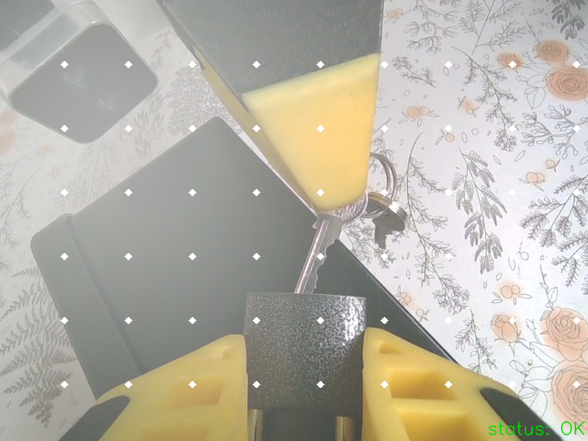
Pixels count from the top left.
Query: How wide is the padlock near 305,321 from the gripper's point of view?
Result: roughly 1.0 inches
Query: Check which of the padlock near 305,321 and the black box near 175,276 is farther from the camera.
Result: the black box
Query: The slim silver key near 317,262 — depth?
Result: roughly 4.1 inches
